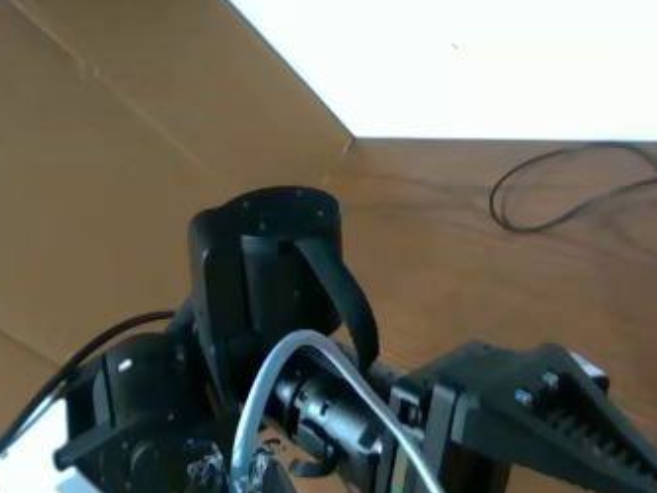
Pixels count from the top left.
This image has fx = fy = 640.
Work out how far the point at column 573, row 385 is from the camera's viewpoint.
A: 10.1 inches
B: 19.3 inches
A
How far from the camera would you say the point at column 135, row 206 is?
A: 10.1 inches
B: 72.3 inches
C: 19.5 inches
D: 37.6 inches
D
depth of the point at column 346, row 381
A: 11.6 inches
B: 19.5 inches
A
